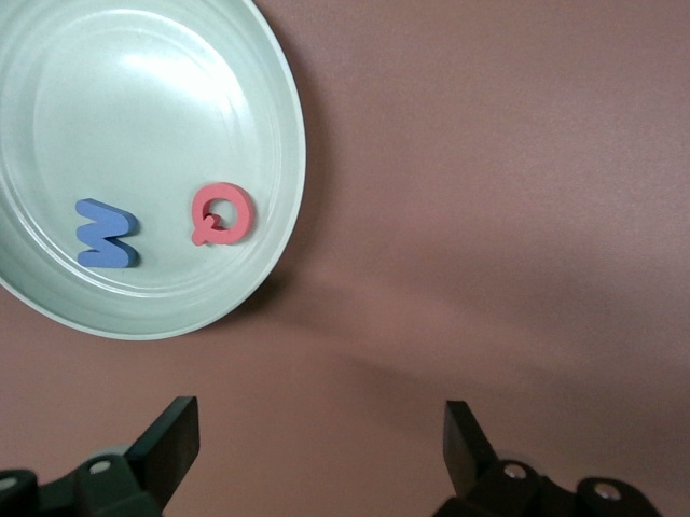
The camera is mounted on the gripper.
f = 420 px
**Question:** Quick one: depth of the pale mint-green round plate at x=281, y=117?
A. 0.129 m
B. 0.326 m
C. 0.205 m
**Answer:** C. 0.205 m

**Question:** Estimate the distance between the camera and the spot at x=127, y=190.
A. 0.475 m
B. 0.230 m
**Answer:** B. 0.230 m

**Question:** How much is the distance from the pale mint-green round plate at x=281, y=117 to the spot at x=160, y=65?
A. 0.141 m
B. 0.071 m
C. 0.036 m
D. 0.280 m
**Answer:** B. 0.071 m

